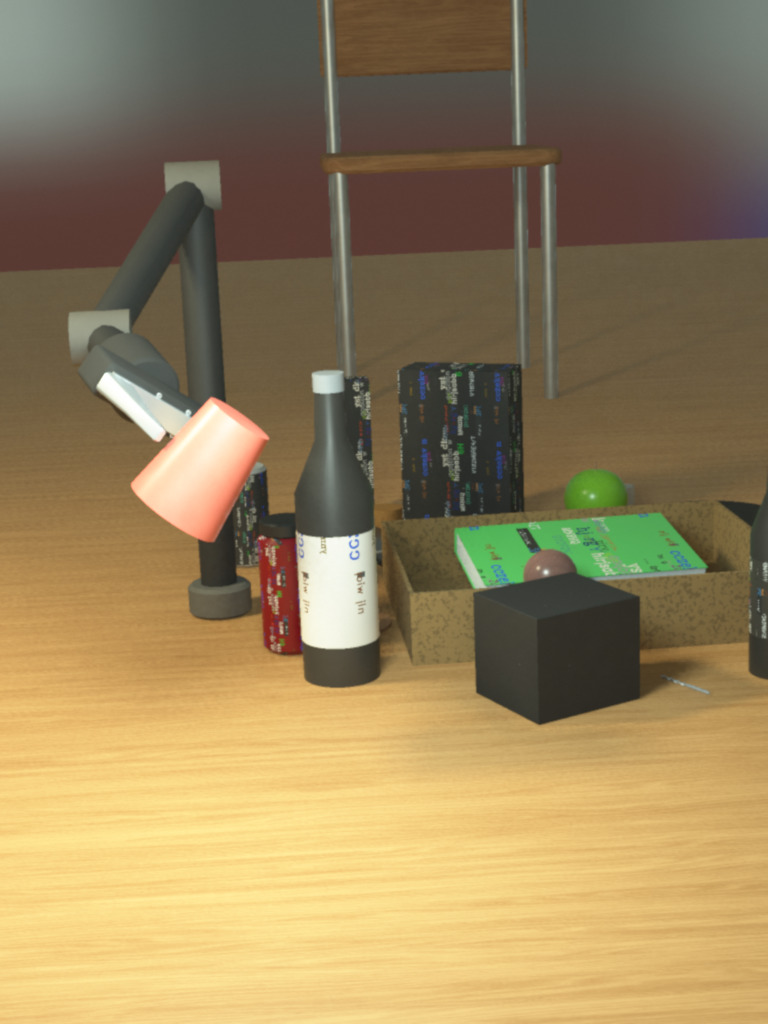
Who's closer to the camera, the cup located at (202, 470) or the point at (474, 536)? Answer: It looks like the cup located at (202, 470) is nearer.
How much distance separates the camera from the box located at (557, 646), in m? Answer: Roughly 1.45 meters.
The jar located at (280, 584) is less than 1 meter from camera, true? Answer: no
